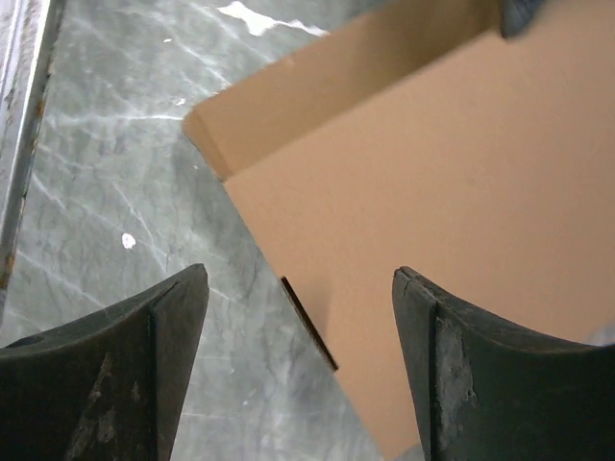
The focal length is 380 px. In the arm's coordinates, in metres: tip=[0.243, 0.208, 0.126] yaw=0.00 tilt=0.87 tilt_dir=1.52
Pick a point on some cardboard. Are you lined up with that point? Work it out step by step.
Cardboard: pixel (462, 170)
Going straight down, the gripper lands at: (303, 257)
Offset right in the picture ≈ 0.088 m
Offset up in the picture ≈ 0.048 m
Picture right, in the arm's axes = (cos(yaw), sin(yaw)) = (cos(0.00), sin(0.00)) = (1.000, 0.000)
Picture up, in the arm's axes = (-sin(yaw), cos(yaw)) = (0.000, 1.000)
Move = offset right × picture right + offset up × picture up = 0.088 × (1.000, 0.000) + 0.048 × (0.000, 1.000) = (0.088, 0.048) m
Target = tip + move = (0.243, 0.208) + (0.088, 0.048) = (0.331, 0.256) m
Length of the move = √(0.088² + 0.048²) = 0.100 m
Lined up (within 0.02 m)? 0.100 ≥ 0.02, so no
